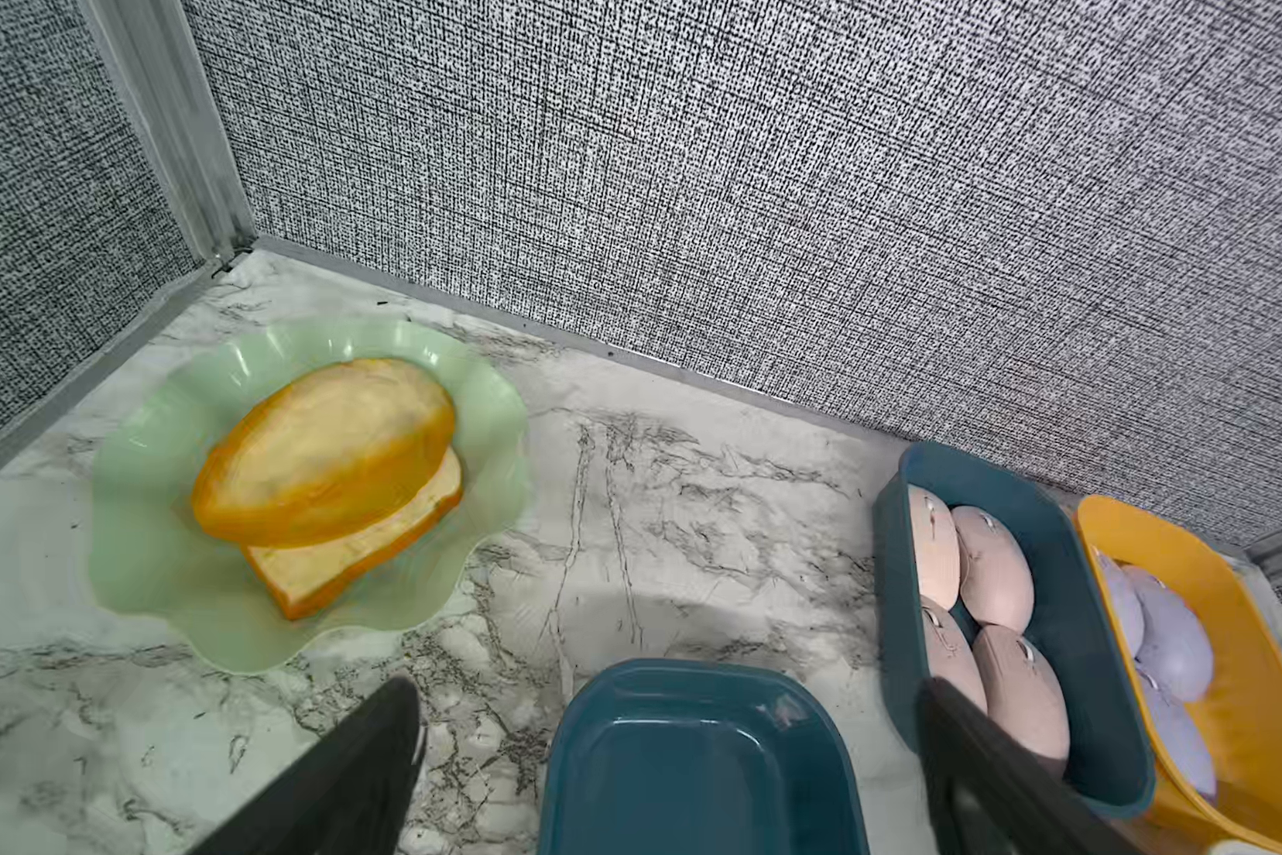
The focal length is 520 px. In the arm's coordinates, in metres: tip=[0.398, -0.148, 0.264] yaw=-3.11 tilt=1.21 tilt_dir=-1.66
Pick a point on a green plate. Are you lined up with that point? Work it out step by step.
Green plate: pixel (162, 571)
Spot straight below the gripper: (522, 830)
Error right in the picture ≈ -0.202 m
Error up in the picture ≈ 0.094 m
Picture right, in the arm's axes = (cos(yaw), sin(yaw)) = (cos(-3.11), sin(-3.11)) = (-1.000, -0.032)
Picture up, in the arm's axes = (-sin(yaw), cos(yaw)) = (0.032, -1.000)
Move = error right * picture right + error up * picture up = -0.202 * (-1.000, -0.032) + 0.094 * (0.032, -1.000) = (0.205, -0.088) m
Target = tip + move = (0.398, -0.148) + (0.205, -0.088) = (0.603, -0.236) m
Length of the move = sqrt(0.205^2 + (-0.088)^2) = 0.223 m
Lined up (within 0.02 m)? 0.223 >= 0.02, so no
